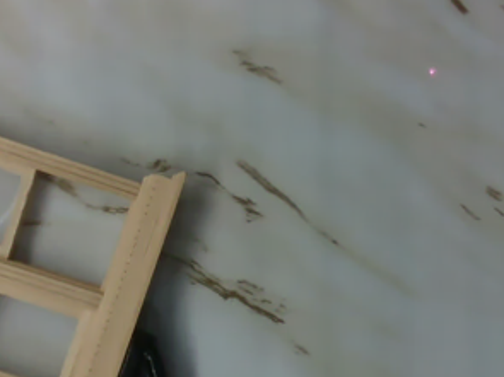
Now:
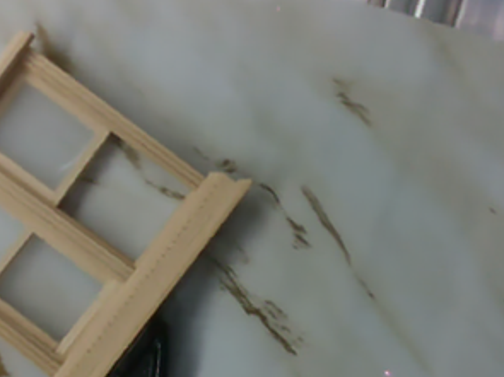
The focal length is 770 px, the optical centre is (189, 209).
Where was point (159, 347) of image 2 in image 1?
[150, 358]
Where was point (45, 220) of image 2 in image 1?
[1, 276]
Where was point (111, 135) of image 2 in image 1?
[38, 173]
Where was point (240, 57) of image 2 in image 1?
[136, 58]
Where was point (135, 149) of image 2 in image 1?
[66, 179]
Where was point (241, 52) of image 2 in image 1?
[136, 53]
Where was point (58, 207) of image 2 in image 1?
[10, 259]
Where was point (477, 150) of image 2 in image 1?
[389, 73]
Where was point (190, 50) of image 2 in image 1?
[87, 67]
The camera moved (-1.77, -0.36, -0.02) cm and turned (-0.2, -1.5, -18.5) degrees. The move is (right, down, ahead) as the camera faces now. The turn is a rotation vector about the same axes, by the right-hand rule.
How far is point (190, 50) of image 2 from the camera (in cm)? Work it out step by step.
In image 1: (87, 67)
Lens distortion: small
Without the rotation = (87, 67) rotated by (0.2, 1.5, 18.5) degrees = (158, 43)
Parallax in x = 158 - 190 = -32 px
Pixels from centre = 158 - 189 = -31 px
Depth = (focal length · move right - pixels from centre · move ahead) / parallax = (770 · (-1.77) - (-31) · (-0.02)) / (-32) = (-1362.9 - 0.62) / (-32) = -1363.52 / (-32) = 42.6 cm
